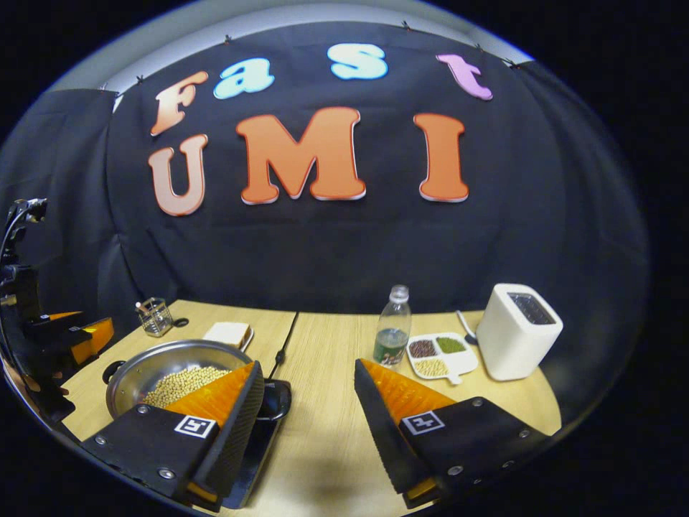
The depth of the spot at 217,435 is 4.9cm.
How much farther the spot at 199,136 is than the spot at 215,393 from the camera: 51.3cm.
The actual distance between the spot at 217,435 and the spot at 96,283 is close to 113.8cm.
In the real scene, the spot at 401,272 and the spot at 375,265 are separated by 8.5cm, point to point.
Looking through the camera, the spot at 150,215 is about 67.1cm away.
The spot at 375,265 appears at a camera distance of 71.2cm.
